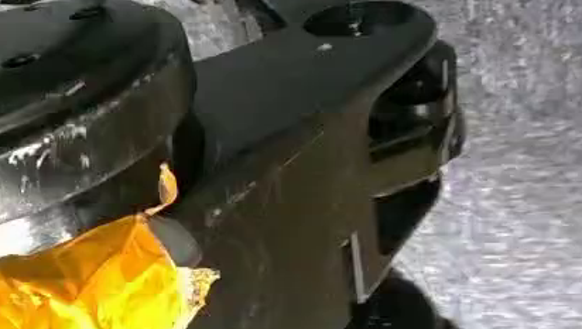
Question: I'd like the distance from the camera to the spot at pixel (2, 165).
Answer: 3.9 inches.

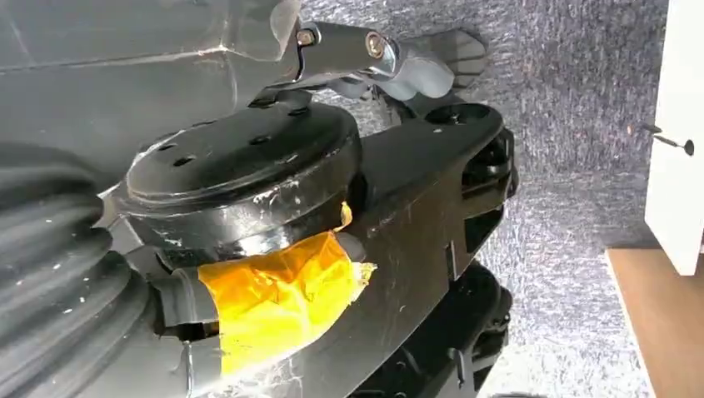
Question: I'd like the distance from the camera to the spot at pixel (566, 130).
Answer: 13.5 inches.

